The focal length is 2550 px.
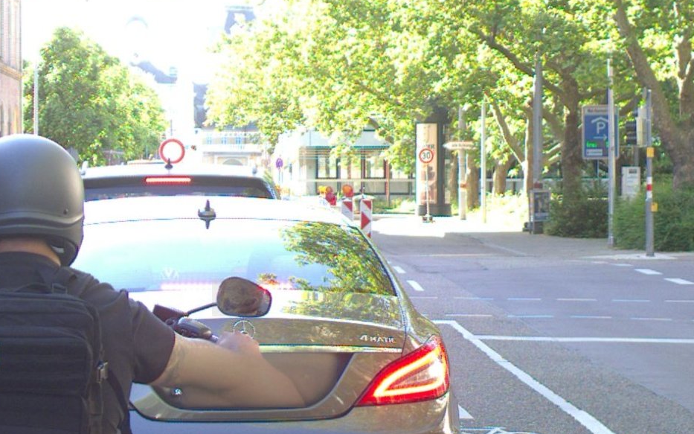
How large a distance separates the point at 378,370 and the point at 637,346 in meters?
15.0

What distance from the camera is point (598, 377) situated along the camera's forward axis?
20.0 meters

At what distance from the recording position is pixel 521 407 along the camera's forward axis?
17.1 metres

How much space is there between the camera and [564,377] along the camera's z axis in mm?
19960

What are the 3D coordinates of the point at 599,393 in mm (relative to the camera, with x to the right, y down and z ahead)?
(1829, 1267, 18525)

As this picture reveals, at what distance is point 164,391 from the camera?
518 cm

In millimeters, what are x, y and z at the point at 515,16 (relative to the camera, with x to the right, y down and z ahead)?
(4590, -5430, 69888)

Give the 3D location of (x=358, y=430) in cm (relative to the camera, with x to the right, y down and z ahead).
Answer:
(4, 76, 919)

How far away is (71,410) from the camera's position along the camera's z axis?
15.8 ft

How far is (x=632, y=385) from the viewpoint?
19.4m

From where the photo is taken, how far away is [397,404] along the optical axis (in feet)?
30.7

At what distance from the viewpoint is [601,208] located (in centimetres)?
7161

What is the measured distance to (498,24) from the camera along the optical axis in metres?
72.0
